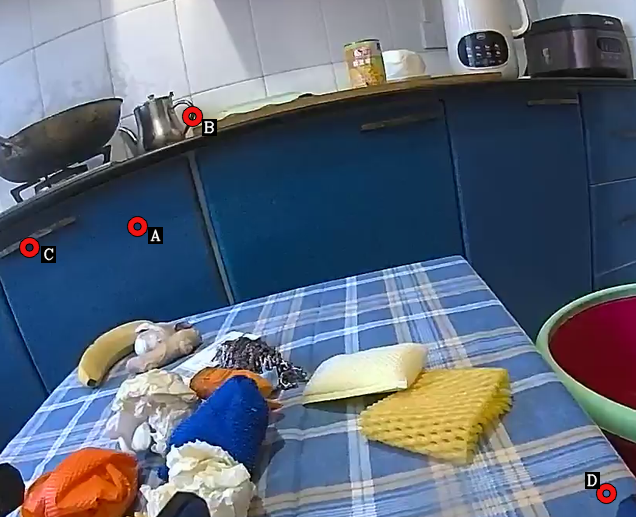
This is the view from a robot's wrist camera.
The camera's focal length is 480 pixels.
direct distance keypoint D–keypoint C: 82.7 cm
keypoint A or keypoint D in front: Keypoint D
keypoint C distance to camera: 69.9 cm
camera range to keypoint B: 110.2 cm
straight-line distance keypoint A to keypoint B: 45.2 cm
